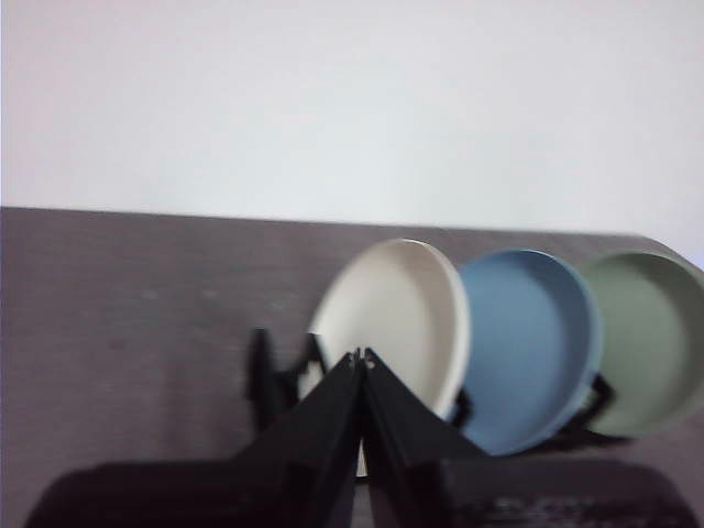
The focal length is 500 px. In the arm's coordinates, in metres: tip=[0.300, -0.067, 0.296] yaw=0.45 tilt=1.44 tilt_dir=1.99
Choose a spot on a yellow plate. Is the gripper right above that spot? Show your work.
Yellow plate: pixel (396, 314)
Spot straight below the gripper: below the image
Error right in the image ≈ 0.067 m
Error up in the image ≈ 0.273 m
Image right, in the arm's axes = (cos(yaw), sin(yaw)) = (cos(0.45), sin(0.45)) = (0.900, 0.435)
Image up, in the arm's axes = (-sin(yaw), cos(yaw)) = (-0.435, 0.900)
Move = error right × image right + error up × image up = 0.067 × (0.900, 0.435) + 0.273 × (-0.435, 0.900) = (-0.058, 0.275) m
Goal = tip + move = (0.300, -0.067) + (-0.058, 0.275) = (0.242, 0.208) m
Distance to move = √((-0.058)² + 0.275²) = 0.281 m
Lined up (within 0.02 m)? 0.281 ≥ 0.02, so no
